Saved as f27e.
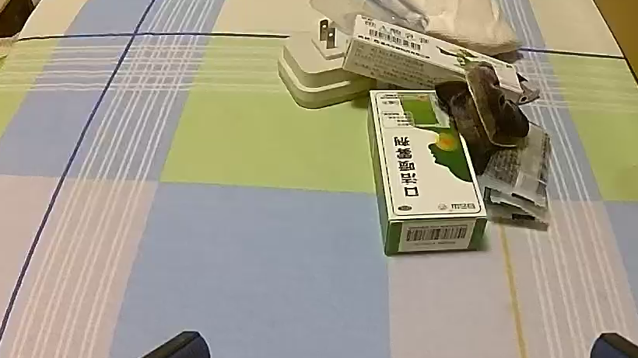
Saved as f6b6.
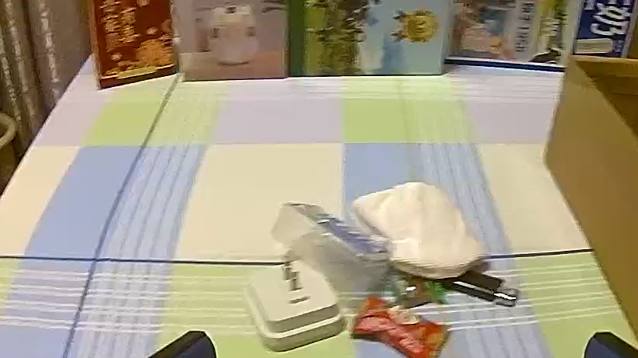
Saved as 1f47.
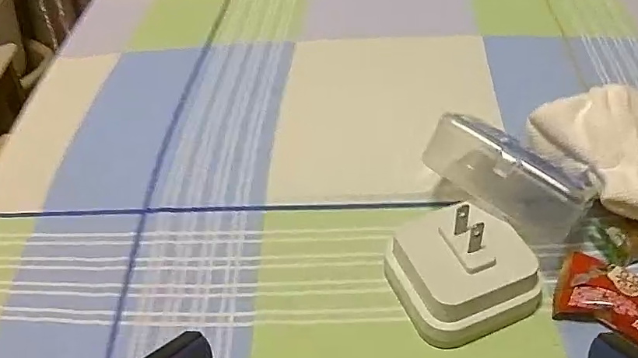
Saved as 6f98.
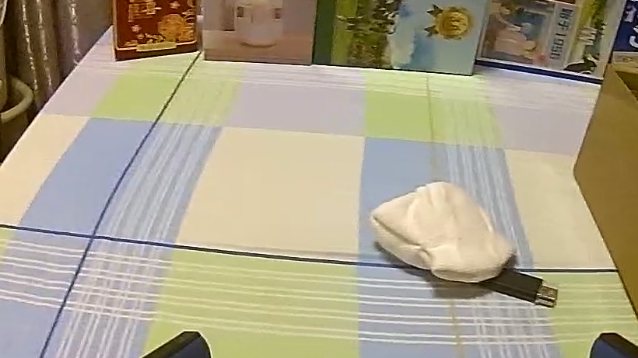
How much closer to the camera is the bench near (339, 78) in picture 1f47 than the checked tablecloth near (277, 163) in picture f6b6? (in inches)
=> 6.8 inches
